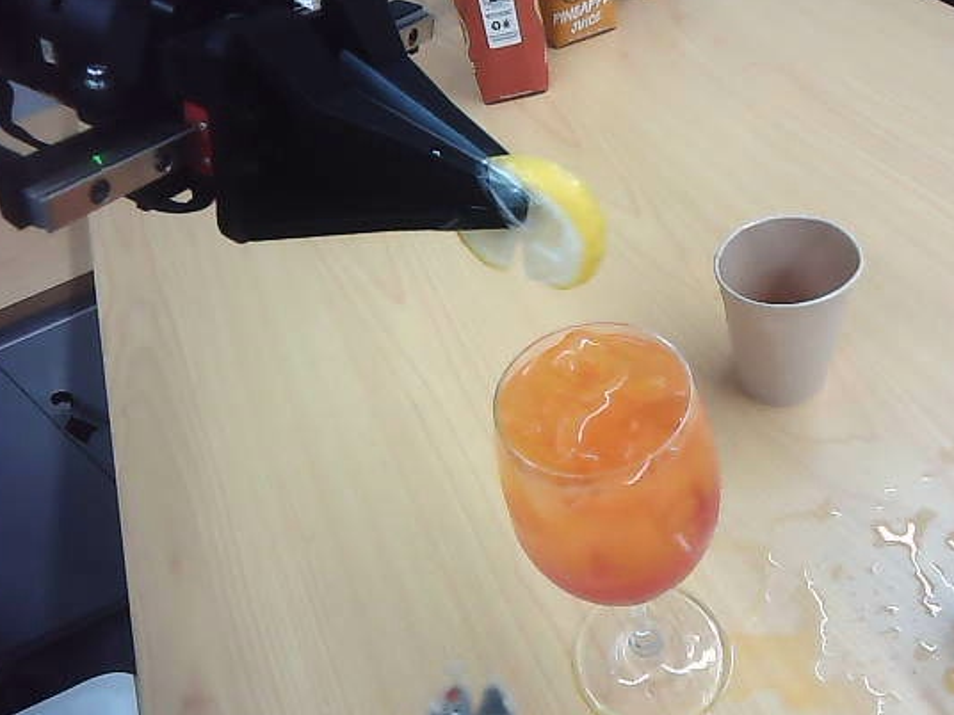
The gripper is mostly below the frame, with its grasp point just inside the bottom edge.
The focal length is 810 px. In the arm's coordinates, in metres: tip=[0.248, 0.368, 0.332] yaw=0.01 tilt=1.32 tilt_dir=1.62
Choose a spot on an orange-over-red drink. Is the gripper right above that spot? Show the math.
Orange-over-red drink: at (607, 456)
Where the gripper would land: below the image
Gap right in the image ~ 0.009 m
Gap up in the image ~ 0.115 m
Image right, in the arm's axes = (cos(yaw), sin(yaw)) = (cos(0.01), sin(0.01)) = (1.000, 0.010)
Image up, in the arm's axes = (-sin(yaw), cos(yaw)) = (-0.010, 1.000)
Move = gap right * image right + gap up * image up = 0.009 * (1.000, 0.010) + 0.115 * (-0.010, 1.000) = (0.008, 0.115) m
New position = tip + move = (0.248, 0.368) + (0.008, 0.115) = (0.256, 0.483) m
Length of the move = sqrt(0.008**2 + 0.115**2) = 0.115 m
Lined up (within 0.02 m)? 0.115 >= 0.02, so no
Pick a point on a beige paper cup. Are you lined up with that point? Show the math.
Beige paper cup: at (785, 273)
Where the gripper would land: below the image
Gap right in the image ~ 0.108 m
Gap up in the image ~ 0.342 m
Image right, in the arm's axes = (cos(yaw), sin(yaw)) = (cos(0.01), sin(0.01)) = (1.000, 0.010)
Image up, in the arm's axes = (-sin(yaw), cos(yaw)) = (-0.010, 1.000)
Move = gap right * image right + gap up * image up = 0.108 * (1.000, 0.010) + 0.342 * (-0.010, 1.000) = (0.105, 0.343) m
New position = tip + move = (0.248, 0.368) + (0.105, 0.343) = (0.353, 0.711) m
Length of the move = sqrt(0.105**2 + 0.343**2) = 0.359 m
Lined up (within 0.02 m)? 0.359 >= 0.02, so no
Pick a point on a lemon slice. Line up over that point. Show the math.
Lemon slice: at (561, 239)
Where the gripper would land: below the image
Gap right in the image ~ 0.002 m
Gap up in the image ~ 0.149 m
Image right, in the arm's axes = (cos(yaw), sin(yaw)) = (cos(0.01), sin(0.01)) = (1.000, 0.010)
Image up, in the arm's axes = (-sin(yaw), cos(yaw)) = (-0.010, 1.000)
Move = gap right * image right + gap up * image up = 0.002 * (1.000, 0.010) + 0.149 * (-0.010, 1.000) = (0.001, 0.149) m
New position = tip + move = (0.248, 0.368) + (0.001, 0.149) = (0.249, 0.517) m
Length of the move = sqrt(0.001**2 + 0.149**2) = 0.149 m
Lined up before the move (within 0.02 m)? 0.149 >= 0.02, so no
